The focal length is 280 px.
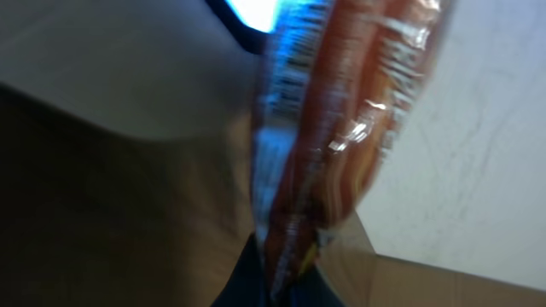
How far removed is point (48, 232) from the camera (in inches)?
3.55

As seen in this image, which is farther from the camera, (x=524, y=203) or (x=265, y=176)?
(x=524, y=203)

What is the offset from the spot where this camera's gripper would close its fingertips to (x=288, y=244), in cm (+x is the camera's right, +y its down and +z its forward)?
(0.4, -1.4, -3.2)

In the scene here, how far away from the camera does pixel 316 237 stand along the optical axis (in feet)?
0.205

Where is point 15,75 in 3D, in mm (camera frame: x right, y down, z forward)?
(-75, -23, 80)

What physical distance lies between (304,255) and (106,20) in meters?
0.107

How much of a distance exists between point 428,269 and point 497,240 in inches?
10.48

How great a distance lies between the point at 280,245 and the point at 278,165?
0.061 feet

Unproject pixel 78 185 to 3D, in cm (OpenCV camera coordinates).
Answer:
(-6.8, 1.2, 9.7)

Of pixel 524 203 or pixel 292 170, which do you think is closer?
pixel 292 170

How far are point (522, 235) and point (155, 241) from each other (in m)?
0.502

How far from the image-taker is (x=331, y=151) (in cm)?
5.9

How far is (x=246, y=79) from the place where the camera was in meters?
0.185

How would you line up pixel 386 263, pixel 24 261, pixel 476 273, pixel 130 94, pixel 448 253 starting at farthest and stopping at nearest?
pixel 386 263
pixel 476 273
pixel 448 253
pixel 130 94
pixel 24 261

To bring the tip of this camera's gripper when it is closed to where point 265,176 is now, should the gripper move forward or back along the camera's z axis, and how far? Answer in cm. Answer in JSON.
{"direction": "back", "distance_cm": 3.3}

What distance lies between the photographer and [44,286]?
0.090 m

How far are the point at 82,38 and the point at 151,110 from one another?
0.036 m

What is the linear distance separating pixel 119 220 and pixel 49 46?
6.7cm

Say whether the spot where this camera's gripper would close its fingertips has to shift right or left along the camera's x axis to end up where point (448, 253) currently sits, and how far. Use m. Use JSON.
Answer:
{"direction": "right", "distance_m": 0.353}

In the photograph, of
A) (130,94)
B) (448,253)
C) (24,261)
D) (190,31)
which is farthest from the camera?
(448,253)

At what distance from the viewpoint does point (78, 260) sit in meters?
0.099

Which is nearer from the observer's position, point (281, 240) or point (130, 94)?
point (281, 240)

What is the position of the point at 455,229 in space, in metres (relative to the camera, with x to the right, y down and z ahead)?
(0.301, 0.126, 0.445)

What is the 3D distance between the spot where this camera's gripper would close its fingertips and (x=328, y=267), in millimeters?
317

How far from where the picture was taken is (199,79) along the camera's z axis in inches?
5.75

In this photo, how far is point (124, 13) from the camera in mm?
107

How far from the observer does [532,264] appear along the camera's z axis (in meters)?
0.466
